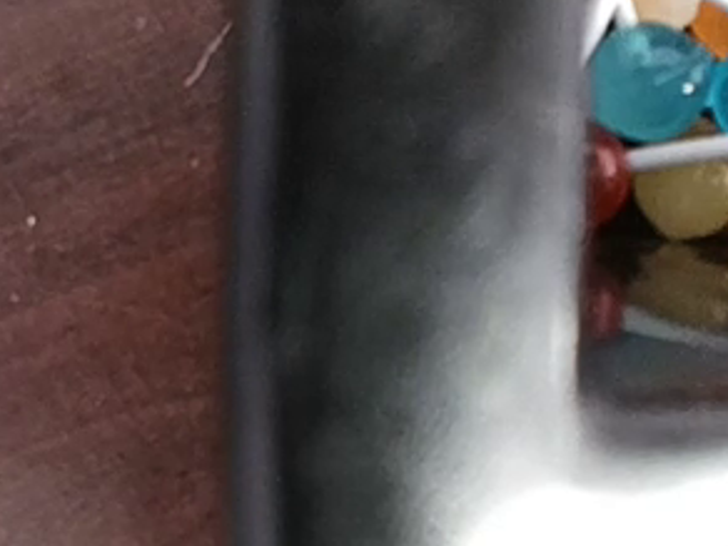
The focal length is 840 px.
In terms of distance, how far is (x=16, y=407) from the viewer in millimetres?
143

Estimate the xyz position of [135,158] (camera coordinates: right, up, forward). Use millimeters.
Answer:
(-41, 21, 145)

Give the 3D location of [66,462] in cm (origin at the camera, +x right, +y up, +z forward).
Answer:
(-5.5, -3.5, 14.5)

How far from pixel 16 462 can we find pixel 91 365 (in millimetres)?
24

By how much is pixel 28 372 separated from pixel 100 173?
0.126 ft

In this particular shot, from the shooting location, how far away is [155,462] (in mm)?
149

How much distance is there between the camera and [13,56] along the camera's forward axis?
0.140m

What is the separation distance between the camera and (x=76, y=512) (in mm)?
146

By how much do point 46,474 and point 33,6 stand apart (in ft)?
0.284

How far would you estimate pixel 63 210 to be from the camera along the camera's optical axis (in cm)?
14.3

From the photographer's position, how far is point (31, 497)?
14.4cm

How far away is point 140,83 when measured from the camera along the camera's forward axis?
145 mm

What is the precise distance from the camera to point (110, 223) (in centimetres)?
14.5

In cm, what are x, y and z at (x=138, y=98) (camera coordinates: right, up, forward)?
(-4.0, 3.2, 14.5)

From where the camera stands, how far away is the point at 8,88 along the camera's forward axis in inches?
5.51
